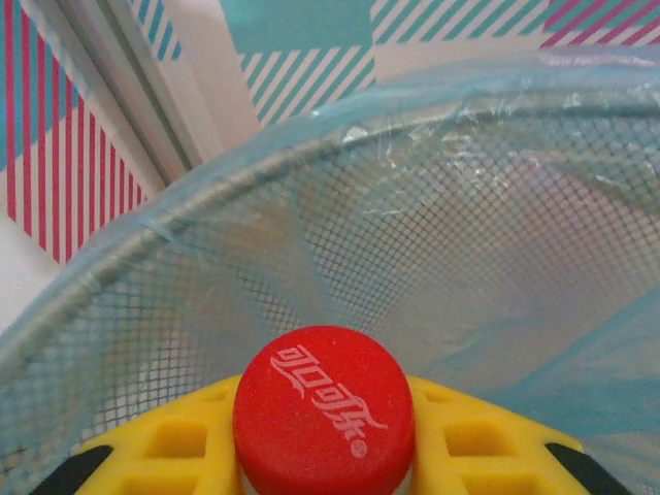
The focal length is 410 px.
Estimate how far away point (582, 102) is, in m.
0.116
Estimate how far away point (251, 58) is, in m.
0.255
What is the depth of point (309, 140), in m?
0.119
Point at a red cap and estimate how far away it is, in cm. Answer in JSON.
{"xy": [324, 420], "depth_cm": 6.4}
